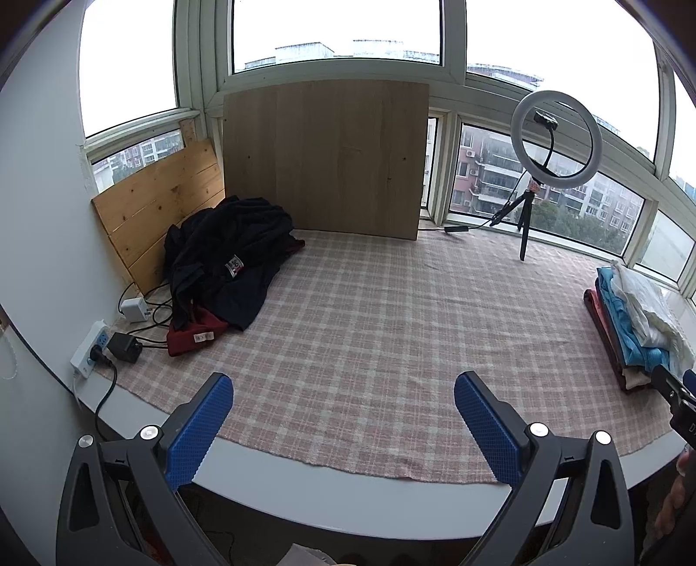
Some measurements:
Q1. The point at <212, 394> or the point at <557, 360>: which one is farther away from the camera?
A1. The point at <557, 360>

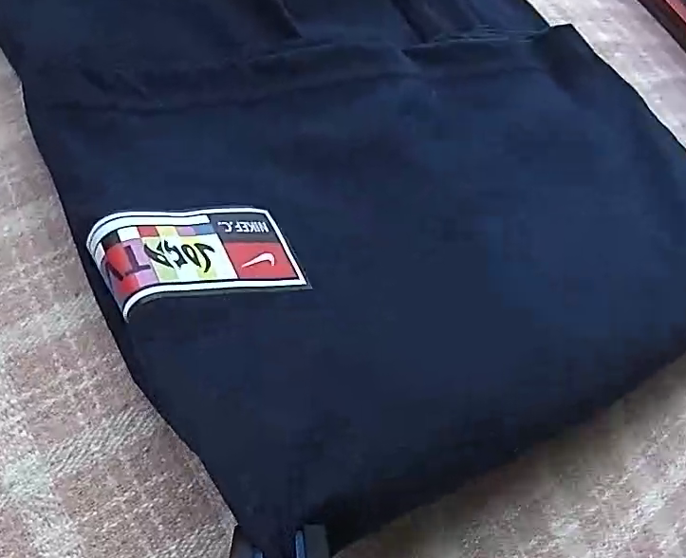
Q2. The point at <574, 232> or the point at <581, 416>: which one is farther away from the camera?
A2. The point at <574, 232>

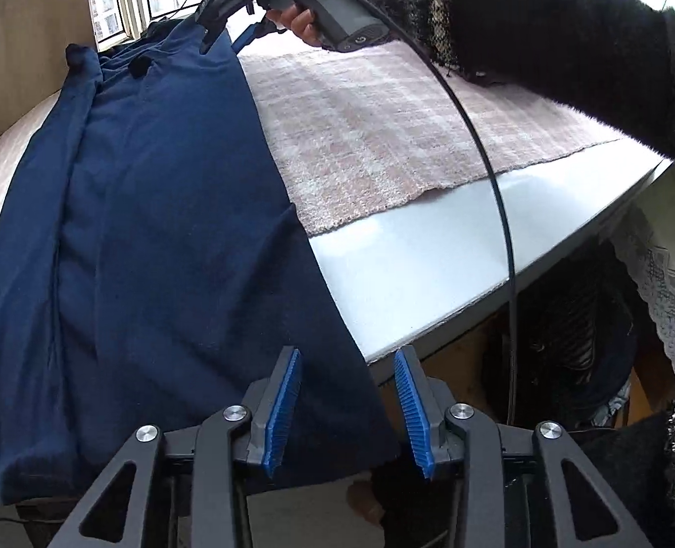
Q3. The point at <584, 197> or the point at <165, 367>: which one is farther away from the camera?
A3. The point at <584, 197>

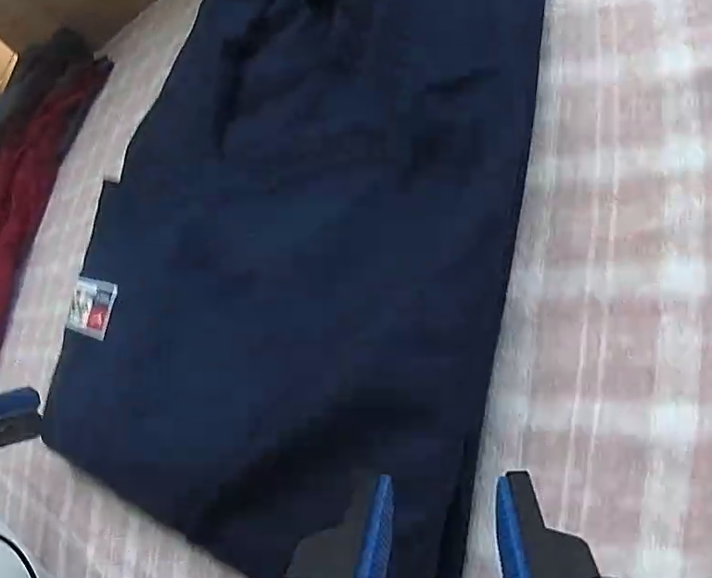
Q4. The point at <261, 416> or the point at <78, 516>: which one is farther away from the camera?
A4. The point at <78, 516>

